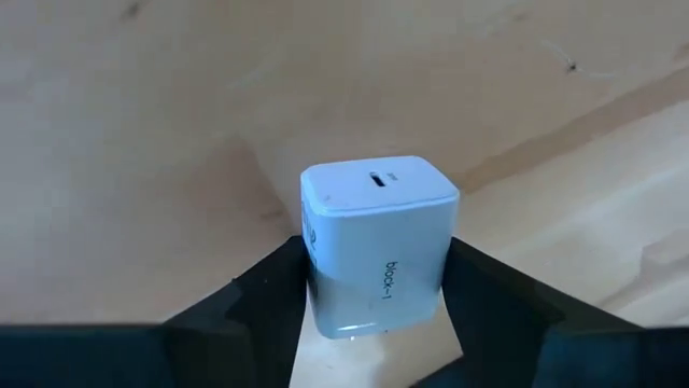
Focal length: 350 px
**narrower than 90mm, the white adapter at (x=379, y=203)? Answer yes or no.**
Yes.

